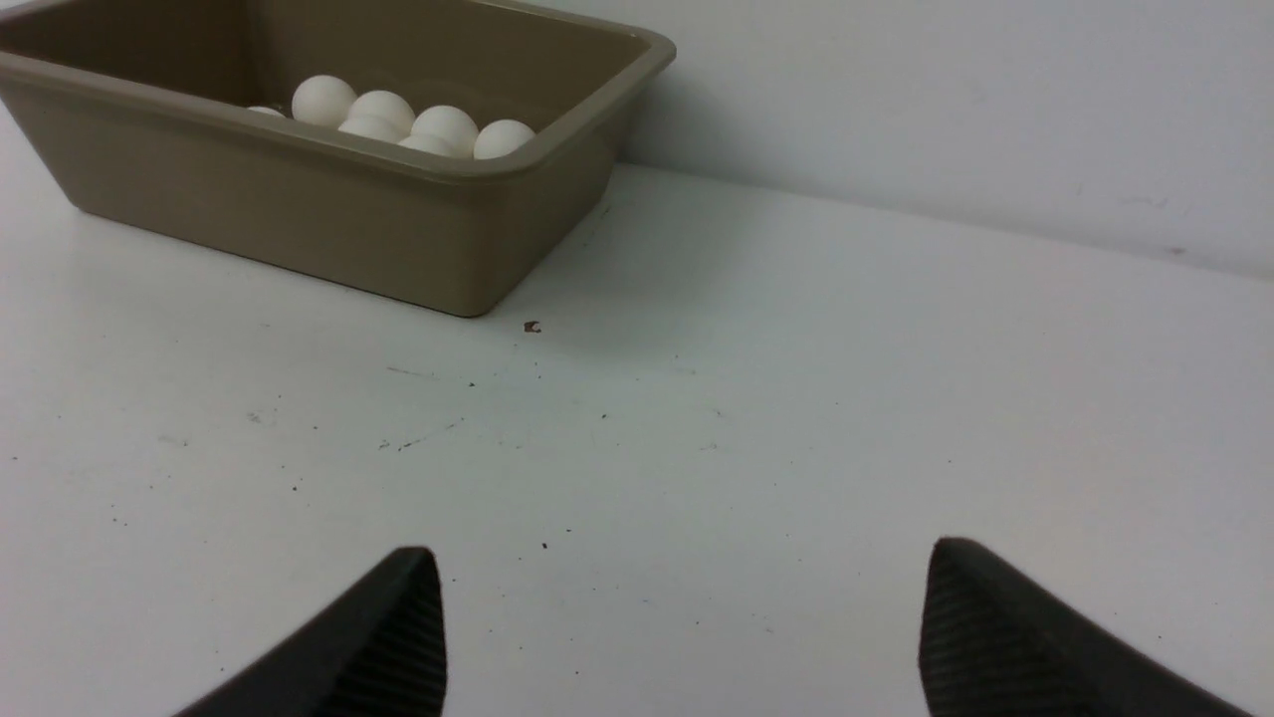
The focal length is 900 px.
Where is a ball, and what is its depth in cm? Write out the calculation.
Pixel: (324, 98)
Edge pixels: (293, 95), (350, 105)
Span in pixels = sqrt((350 - 293)**2 + (105 - 95)**2) = 58 px
True span ~ 3.6 cm
Depth = focal length * true span / span in pixels = 900 * 3.6 / 58 = 55.9 cm
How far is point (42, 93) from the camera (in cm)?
40.9
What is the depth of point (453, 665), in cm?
27.8
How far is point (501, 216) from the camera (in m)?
0.389
